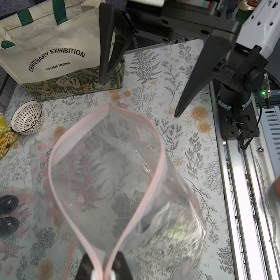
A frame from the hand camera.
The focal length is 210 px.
distance camera to the spot at pixel [220, 194] (millimetres) = 456
the spot at pixel [251, 21] distance from viewpoint (millimetres) = 420
the spot at pixel [106, 26] z-depth (millimetres) = 225
point-to-point distance the spot at pixel [220, 33]–the spot at pixel [83, 275] (millimetres) = 210
the spot at pixel [220, 33] observed depth (millimetres) = 205
camera distance the spot at pixel [13, 264] minus the spot at pixel [83, 275] (millimetres) = 366
distance the spot at pixel [13, 264] to the spot at pixel [220, 194] (millimetres) = 492
the spot at pixel [149, 81] distance from viewpoint (millimetres) = 639
